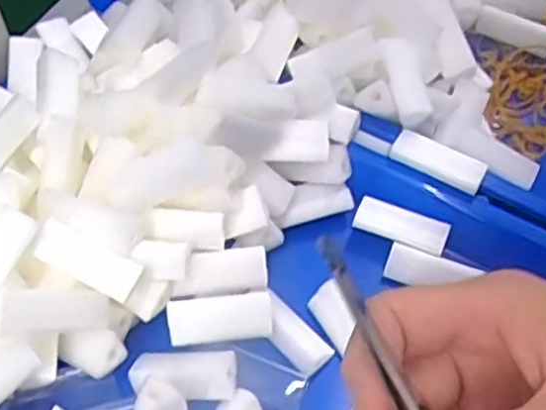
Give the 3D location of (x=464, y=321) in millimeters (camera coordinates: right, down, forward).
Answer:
(60, 37, 225)

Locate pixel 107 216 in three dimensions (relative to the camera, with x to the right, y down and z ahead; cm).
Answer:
(-7.1, 0.5, 29.8)

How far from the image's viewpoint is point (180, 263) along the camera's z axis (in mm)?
308

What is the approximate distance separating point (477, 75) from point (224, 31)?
145 millimetres

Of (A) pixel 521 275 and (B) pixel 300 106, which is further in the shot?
(B) pixel 300 106

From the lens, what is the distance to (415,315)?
0.740 feet

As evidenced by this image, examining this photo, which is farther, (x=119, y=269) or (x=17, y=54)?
(x=17, y=54)

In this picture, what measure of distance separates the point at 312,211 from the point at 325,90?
6.2 centimetres

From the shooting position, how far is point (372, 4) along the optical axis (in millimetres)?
372

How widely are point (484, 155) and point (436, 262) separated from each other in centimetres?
6.2

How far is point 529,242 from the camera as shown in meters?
0.345

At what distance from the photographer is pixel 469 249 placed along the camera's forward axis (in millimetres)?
355

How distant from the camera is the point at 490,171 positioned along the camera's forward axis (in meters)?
0.358

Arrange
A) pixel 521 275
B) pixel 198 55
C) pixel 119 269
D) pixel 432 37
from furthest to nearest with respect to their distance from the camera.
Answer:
pixel 432 37, pixel 198 55, pixel 119 269, pixel 521 275

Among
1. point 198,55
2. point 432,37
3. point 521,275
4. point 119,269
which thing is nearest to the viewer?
point 521,275

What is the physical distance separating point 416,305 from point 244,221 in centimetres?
11.6

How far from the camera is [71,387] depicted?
0.314m

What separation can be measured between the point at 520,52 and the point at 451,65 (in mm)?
67

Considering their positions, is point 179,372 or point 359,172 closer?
point 179,372

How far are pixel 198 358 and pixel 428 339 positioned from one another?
115 millimetres

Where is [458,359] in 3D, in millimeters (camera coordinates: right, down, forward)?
(60, 51, 234)

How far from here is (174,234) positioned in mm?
313

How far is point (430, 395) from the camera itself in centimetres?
23.3
